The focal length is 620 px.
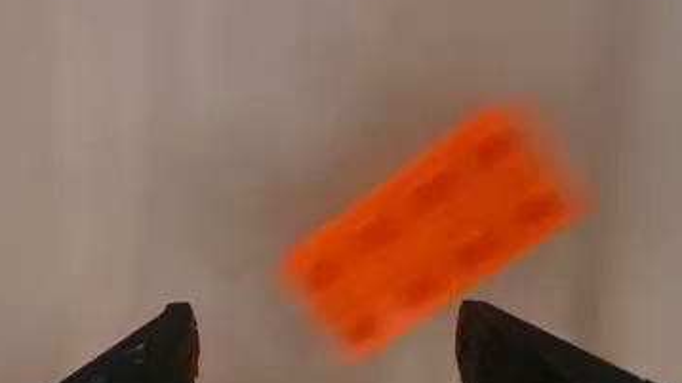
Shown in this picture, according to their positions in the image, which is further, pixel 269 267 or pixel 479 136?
pixel 269 267

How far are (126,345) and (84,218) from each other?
0.325ft

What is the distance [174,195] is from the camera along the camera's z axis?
0.546ft

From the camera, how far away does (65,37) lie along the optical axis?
0.527 feet

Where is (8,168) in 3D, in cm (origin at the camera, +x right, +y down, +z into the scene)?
(-9.5, -0.7, 16.7)

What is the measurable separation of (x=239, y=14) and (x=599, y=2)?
0.087 meters

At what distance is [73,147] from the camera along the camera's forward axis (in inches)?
6.51

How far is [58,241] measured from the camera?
0.170 meters

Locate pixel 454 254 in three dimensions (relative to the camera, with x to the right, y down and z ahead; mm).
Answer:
(25, 14, 143)

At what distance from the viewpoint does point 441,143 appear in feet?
0.464

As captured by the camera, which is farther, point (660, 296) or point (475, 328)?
point (660, 296)

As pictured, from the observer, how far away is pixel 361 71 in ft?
0.525

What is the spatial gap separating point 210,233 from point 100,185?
0.034 metres

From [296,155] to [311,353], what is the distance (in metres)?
0.056

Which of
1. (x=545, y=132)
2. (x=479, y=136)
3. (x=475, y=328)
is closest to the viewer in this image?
(x=475, y=328)

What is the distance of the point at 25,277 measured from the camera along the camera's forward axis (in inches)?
6.76

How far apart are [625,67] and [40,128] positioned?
15.2 cm

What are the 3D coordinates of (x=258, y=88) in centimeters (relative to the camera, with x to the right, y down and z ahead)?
(-2.2, -2.7, 16.1)

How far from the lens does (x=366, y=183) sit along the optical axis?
0.539 ft

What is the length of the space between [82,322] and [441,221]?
108mm

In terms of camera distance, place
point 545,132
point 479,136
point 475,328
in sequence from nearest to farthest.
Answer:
point 475,328
point 479,136
point 545,132

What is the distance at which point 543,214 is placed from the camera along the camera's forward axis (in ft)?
0.466

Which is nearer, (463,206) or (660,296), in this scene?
(463,206)
